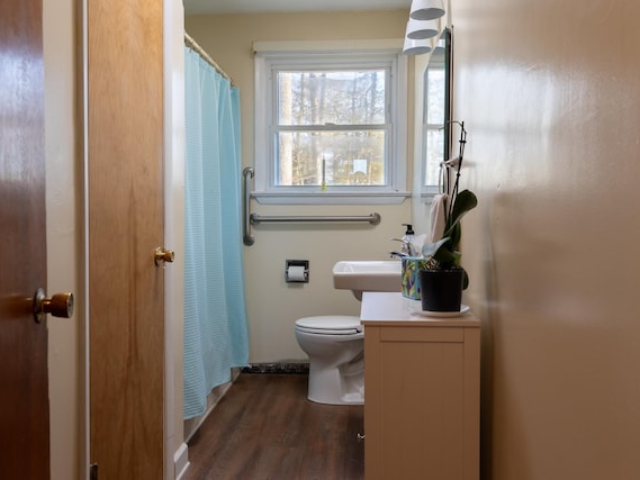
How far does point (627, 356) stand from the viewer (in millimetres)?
719

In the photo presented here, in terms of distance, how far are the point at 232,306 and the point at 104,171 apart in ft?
6.11

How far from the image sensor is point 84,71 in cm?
130

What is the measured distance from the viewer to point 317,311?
3.46 metres

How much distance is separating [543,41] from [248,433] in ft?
7.03

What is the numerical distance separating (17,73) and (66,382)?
705mm

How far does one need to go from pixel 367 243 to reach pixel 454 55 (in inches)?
61.5

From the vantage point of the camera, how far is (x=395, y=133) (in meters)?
3.44

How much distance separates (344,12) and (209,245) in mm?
1699

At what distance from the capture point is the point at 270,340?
3496 millimetres

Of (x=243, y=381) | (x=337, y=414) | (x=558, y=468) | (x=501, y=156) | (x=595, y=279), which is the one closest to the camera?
(x=595, y=279)

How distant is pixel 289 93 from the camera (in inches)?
138

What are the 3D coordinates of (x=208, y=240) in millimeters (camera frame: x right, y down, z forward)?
(-552, 0, 2721)

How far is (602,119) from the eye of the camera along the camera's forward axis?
0.78 metres

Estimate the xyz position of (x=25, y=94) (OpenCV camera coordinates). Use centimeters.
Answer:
(-48, -24, 90)

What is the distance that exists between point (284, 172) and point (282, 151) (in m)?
0.14

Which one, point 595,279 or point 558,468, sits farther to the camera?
point 558,468

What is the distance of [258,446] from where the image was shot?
2426 millimetres

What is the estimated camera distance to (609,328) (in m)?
0.77

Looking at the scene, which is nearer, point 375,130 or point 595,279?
point 595,279

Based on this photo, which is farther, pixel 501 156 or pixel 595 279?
pixel 501 156

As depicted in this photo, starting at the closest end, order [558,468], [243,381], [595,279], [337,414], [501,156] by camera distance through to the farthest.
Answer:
1. [595,279]
2. [558,468]
3. [501,156]
4. [337,414]
5. [243,381]

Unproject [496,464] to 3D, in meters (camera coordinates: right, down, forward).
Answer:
(0.47, 0.59, 1.45)
